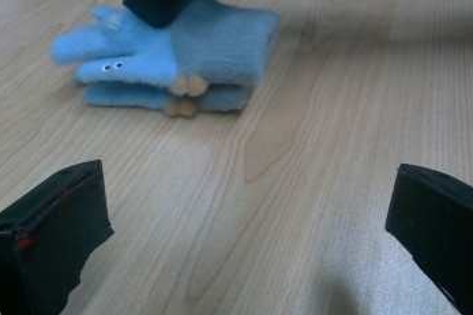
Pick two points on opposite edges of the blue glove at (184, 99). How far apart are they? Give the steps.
Real size ≈ 9.9 cm
Opposite edges: (85, 97), (245, 101)
Size in the image = √((245 - 85)² + (101 - 97)²) = 160 px
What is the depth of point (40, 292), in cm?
6.2
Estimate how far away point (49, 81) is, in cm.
20.7
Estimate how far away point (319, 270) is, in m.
0.11
